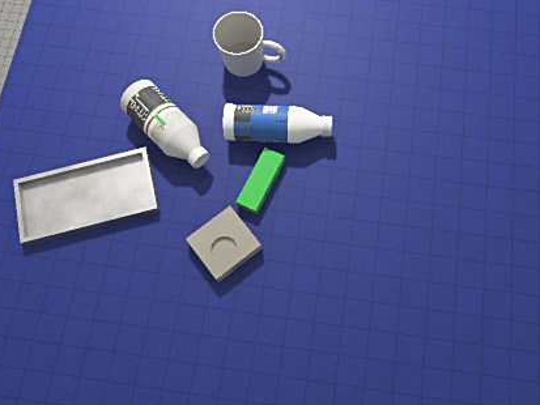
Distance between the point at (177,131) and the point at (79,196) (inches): 7.2
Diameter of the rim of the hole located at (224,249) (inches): 1.4
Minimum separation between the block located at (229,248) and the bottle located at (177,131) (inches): 3.1
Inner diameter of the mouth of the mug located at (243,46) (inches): 2.8
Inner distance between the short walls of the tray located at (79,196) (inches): 7.3
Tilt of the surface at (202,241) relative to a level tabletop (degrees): 0
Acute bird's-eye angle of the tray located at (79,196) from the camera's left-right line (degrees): 14
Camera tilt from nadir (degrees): 17
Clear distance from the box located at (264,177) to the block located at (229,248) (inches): 0.4
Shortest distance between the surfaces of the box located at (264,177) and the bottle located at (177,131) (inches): 2.6
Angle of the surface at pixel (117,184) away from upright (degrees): 90
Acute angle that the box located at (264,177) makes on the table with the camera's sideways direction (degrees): 64
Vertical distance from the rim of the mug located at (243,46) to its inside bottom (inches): 2.6
